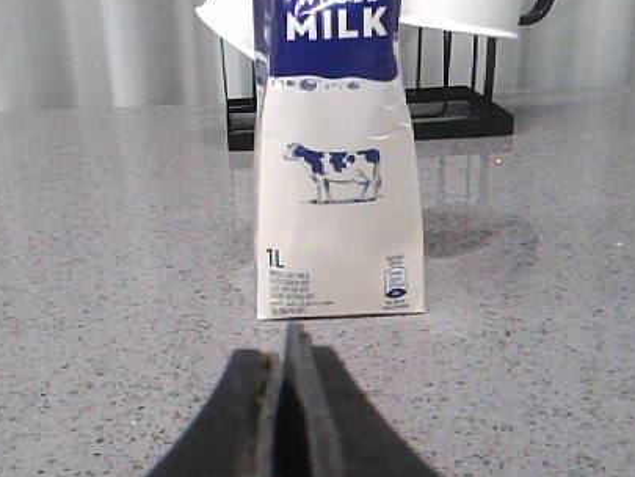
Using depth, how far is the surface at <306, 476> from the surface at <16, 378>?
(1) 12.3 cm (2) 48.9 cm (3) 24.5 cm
(3) 24.5 cm

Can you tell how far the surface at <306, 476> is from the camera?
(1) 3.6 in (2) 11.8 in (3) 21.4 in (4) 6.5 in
(1) 3.6 in

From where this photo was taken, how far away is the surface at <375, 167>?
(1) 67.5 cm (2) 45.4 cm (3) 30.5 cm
(3) 30.5 cm

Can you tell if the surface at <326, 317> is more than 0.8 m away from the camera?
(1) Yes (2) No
(2) No

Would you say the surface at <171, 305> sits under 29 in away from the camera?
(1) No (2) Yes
(2) Yes

